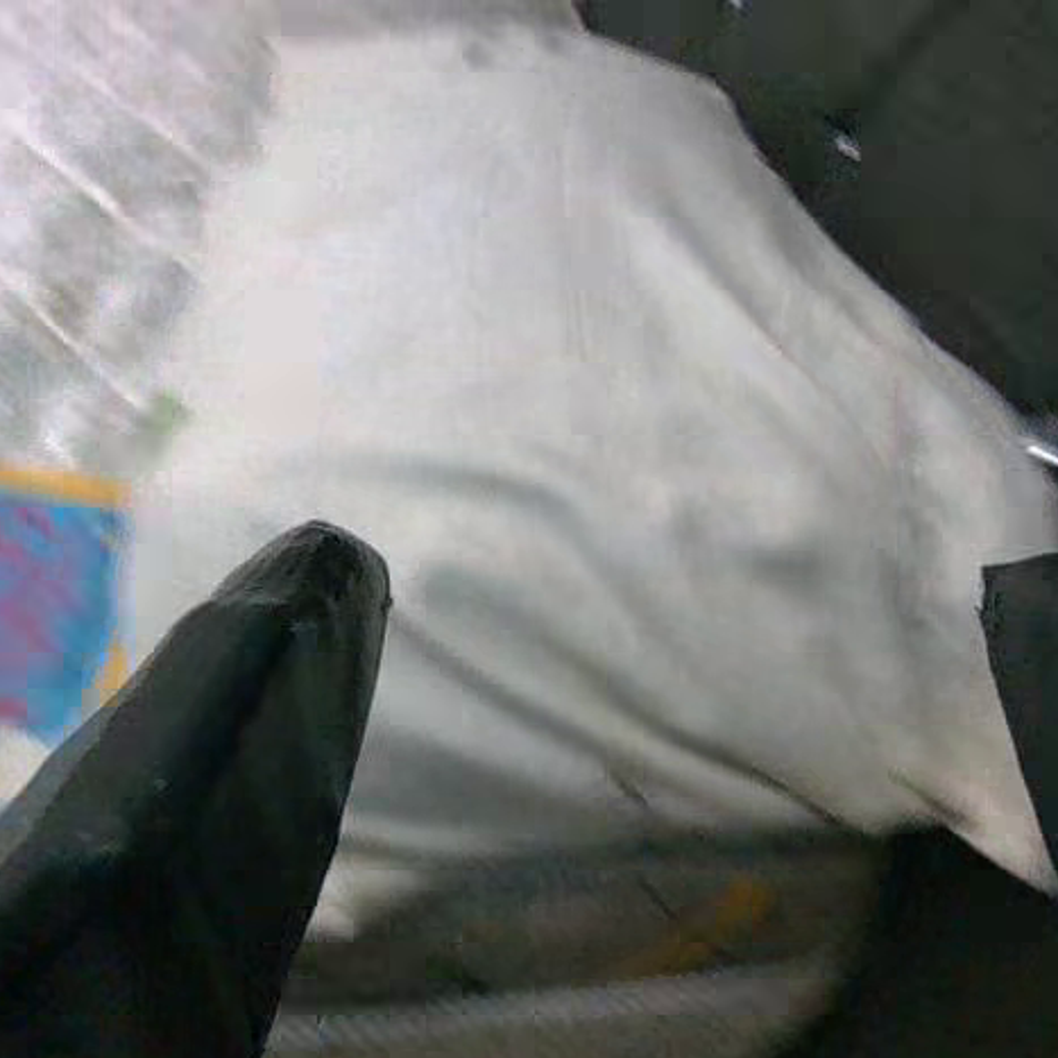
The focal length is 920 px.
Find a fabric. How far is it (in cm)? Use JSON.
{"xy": [519, 327], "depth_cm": 28.9}
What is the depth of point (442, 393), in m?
0.27
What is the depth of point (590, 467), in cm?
26.2
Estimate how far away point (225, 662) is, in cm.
6.8
